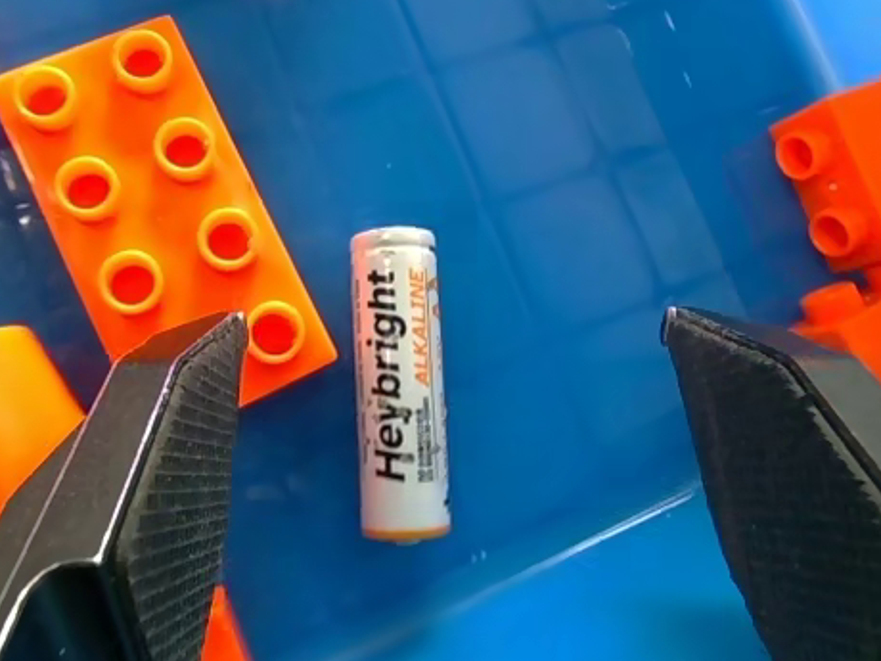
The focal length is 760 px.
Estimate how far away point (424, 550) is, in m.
0.131
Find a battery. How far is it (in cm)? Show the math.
Location: (403, 382)
Edge pixels: (393, 226), (407, 540)
Span in pixels = √((407 − 393)² + (540 − 226)²) = 314 px
Actual span ≈ 4.9 cm
Distance = focal length × actual span / span in pixels = 760 × 4.9 / 314 = 11.9 cm
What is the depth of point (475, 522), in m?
0.133
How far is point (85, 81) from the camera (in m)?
0.114
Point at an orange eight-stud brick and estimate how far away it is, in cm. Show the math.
Location: (159, 190)
Edge pixels: (68, 267), (250, 178)
Span in pixels = √((250 − 68)² + (267 − 178)²) = 203 px
Actual span ≈ 3.0 cm
Distance = focal length × actual span / span in pixels = 760 × 3.0 / 203 = 11.2 cm
